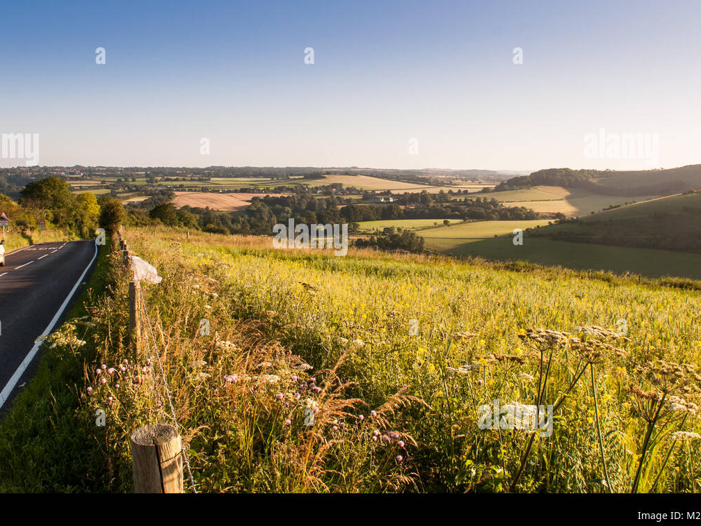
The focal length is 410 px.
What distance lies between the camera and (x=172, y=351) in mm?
4863

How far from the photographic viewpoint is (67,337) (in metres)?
4.75

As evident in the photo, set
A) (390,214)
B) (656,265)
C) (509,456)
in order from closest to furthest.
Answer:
(509,456) → (656,265) → (390,214)

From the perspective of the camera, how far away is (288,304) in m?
7.46

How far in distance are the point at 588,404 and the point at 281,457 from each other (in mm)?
3003

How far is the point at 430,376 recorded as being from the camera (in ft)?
14.5

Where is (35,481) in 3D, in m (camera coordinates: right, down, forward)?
(-2.61, 1.82, 3.10)

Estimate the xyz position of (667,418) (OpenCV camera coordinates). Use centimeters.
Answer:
(296, 147, 414)

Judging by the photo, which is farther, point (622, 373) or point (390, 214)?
point (390, 214)

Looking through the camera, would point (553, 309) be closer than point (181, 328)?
No

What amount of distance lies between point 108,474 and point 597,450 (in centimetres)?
380

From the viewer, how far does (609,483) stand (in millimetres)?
2859

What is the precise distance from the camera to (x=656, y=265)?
121 ft

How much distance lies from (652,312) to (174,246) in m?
15.8

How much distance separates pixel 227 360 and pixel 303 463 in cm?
218

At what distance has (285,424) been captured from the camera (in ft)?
10.4

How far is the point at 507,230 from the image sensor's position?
6112 cm

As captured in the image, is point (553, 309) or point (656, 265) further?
point (656, 265)

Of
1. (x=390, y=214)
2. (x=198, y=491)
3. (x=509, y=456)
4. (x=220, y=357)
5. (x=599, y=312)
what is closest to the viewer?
(x=198, y=491)

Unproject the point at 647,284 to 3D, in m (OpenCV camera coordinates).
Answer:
(13.17, 0.98, 19.72)

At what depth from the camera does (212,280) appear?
859 centimetres
